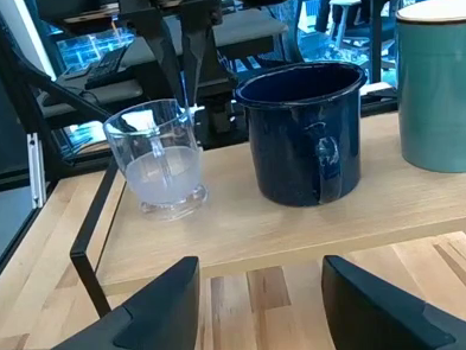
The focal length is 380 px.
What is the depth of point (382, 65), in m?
3.412
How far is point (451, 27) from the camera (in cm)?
24.9
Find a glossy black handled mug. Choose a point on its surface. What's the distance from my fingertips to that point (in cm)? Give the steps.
Where the fingertips would meet: at (265, 271), depth ≈ 10.9 cm
Glossy black handled mug: at (310, 87), depth ≈ 33.4 cm
Forward = object depth - fingertip depth = 33.4 - 10.9 = 22.5 cm
Right of the fingertips ≈ 6.1 cm
Down from the fingertips ≈ -12.2 cm
Total distance = √(forward² + right² + down²) = √(22.5² + 6.1² + (-12.2)²) = 26.3 cm
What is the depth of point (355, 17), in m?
3.355
